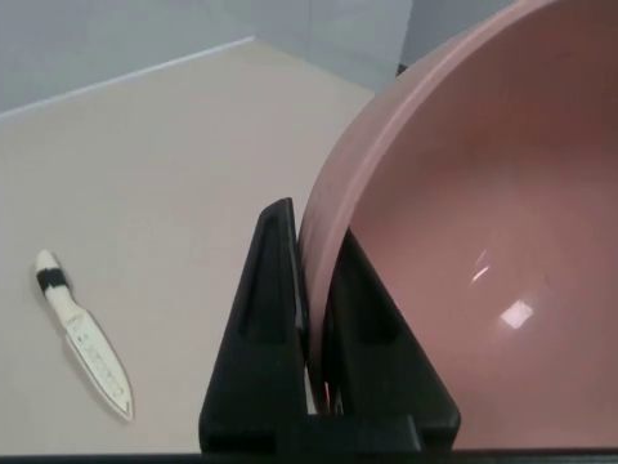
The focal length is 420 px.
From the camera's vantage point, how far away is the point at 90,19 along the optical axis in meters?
0.571

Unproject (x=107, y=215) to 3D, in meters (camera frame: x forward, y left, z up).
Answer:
(0.427, 0.213, 0.017)

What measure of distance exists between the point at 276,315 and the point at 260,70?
0.698 metres

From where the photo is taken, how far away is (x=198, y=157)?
1.699ft

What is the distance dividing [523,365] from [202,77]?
642 mm

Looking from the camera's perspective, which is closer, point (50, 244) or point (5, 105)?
point (50, 244)

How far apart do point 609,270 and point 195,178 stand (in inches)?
16.49

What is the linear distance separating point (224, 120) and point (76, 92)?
0.229 m

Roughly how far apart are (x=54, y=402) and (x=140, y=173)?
0.274 metres

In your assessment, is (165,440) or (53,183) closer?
(165,440)

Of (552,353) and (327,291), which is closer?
(327,291)

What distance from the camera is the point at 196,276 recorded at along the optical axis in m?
0.390

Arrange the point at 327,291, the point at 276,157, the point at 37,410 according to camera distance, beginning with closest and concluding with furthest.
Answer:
the point at 327,291
the point at 37,410
the point at 276,157

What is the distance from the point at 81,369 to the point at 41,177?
257 millimetres

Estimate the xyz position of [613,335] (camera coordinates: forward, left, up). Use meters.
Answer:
(0.151, -0.102, -0.035)

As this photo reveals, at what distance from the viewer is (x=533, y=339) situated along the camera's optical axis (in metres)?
0.154

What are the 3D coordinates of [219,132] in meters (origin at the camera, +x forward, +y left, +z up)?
(0.563, 0.122, 0.135)

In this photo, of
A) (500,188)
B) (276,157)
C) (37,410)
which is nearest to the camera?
(500,188)

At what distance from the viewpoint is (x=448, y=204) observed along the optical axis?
14.2 cm

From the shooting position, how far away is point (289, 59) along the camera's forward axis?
75.0cm

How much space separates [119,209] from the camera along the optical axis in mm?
435

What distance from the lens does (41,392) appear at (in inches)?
11.59

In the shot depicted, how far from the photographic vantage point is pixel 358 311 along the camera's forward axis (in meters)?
0.081
